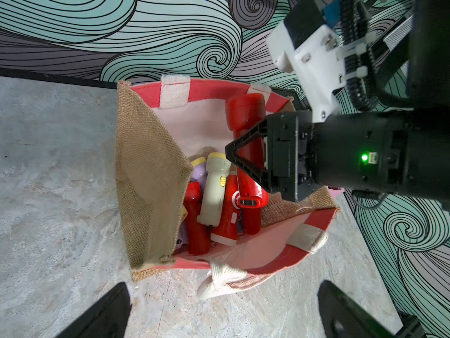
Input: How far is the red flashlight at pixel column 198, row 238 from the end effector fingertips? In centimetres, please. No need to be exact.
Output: 25
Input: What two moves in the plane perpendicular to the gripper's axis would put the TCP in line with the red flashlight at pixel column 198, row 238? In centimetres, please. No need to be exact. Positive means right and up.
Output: -4, -15
